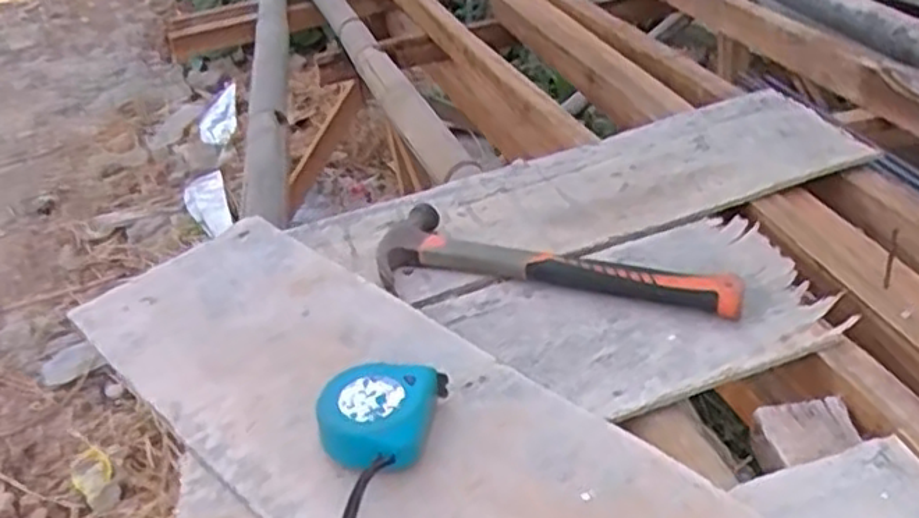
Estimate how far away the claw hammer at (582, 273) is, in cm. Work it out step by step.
Edge pixels: (375, 255), (743, 285)
Real span across the line of sight ≈ 32.4 cm
Span in the image = sqrt((743 - 375)^2 + (285 - 255)^2) = 369 px
Focal length ≈ 860 px
Distance from the camera = focal length * real span / span in the image = 860 * 32.4 / 369 = 75.5 cm
